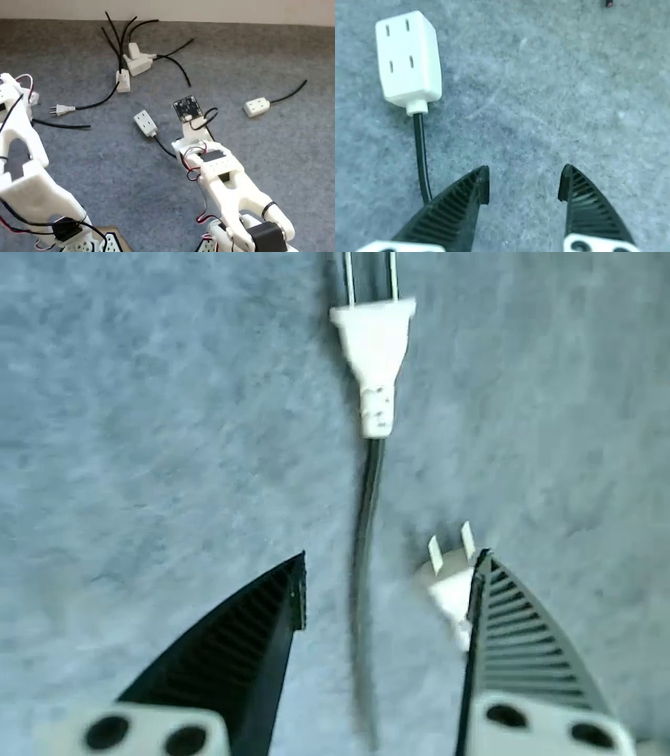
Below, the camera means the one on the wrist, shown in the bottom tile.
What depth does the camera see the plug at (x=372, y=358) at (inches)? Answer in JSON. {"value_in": 5.4}
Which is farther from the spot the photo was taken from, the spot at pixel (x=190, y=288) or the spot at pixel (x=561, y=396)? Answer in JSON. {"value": "spot at pixel (x=561, y=396)"}
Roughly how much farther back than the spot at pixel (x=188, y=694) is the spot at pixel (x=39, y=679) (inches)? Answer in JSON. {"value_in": 3.4}
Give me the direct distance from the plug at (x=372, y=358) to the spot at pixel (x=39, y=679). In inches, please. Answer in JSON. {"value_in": 6.4}
